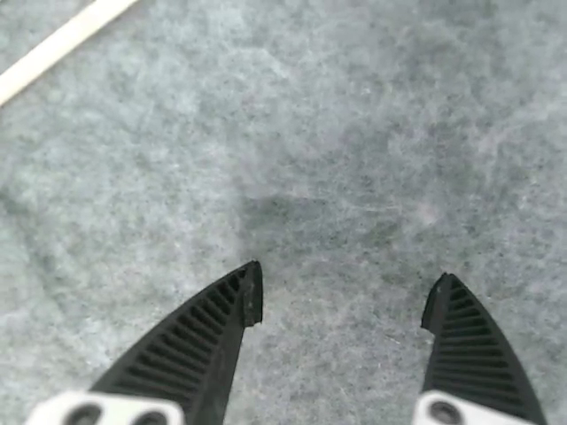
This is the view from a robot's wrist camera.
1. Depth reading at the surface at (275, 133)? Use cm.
11.9
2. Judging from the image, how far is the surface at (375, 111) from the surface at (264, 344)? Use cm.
8.1
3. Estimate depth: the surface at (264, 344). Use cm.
13.0
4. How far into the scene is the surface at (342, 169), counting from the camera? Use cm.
12.1
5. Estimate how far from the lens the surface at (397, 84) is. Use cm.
11.7
